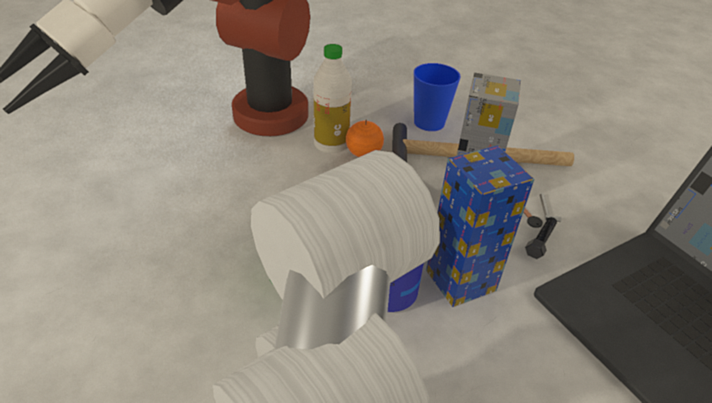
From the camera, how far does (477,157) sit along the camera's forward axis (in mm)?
631

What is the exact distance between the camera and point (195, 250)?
77.0cm

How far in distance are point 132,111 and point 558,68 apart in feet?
3.049

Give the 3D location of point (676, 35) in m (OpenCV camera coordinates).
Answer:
(0.837, -0.433, 1.407)

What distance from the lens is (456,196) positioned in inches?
24.89

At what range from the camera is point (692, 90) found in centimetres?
118.9

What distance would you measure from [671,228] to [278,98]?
0.670 metres

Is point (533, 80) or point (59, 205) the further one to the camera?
point (533, 80)

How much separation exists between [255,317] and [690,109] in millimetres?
998

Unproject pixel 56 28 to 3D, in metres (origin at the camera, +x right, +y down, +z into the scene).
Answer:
(-0.290, -0.167, 0.521)

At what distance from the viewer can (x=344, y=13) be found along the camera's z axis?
1.424 m

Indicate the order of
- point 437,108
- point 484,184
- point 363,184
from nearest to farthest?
point 363,184, point 484,184, point 437,108

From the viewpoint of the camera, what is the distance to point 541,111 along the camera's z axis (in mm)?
1096

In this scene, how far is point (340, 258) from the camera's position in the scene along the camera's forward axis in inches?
11.68

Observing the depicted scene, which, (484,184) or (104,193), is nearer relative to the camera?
(484,184)

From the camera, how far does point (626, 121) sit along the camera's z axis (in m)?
1.081

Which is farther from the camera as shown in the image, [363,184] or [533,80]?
[533,80]

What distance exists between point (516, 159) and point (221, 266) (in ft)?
1.758

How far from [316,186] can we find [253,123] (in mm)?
683

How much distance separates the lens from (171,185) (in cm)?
87.3

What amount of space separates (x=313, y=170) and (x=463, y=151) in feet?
0.865

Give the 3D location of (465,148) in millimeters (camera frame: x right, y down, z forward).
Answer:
(160, -78, 788)

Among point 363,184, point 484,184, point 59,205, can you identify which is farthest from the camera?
point 59,205
